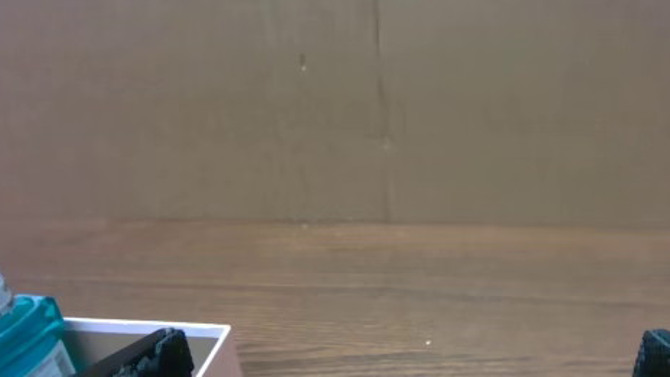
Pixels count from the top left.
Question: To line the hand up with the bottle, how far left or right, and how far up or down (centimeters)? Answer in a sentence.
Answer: Move 25.3 cm left and 15.3 cm down to align with the bottle.

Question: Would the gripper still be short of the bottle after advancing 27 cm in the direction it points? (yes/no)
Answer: no

